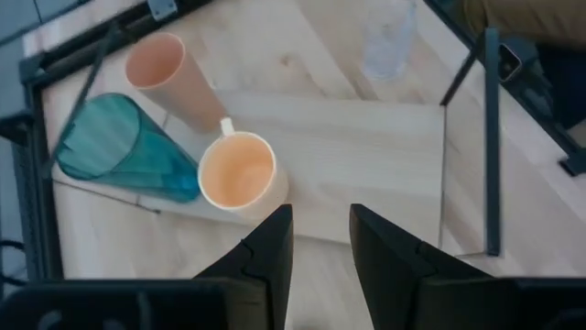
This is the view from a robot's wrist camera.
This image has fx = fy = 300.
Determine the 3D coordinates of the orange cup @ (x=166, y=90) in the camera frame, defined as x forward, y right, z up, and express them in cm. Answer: (32.7, -14.3, 8.6)
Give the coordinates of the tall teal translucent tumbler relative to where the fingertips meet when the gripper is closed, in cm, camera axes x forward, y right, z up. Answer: (19.0, -19.2, 3.6)
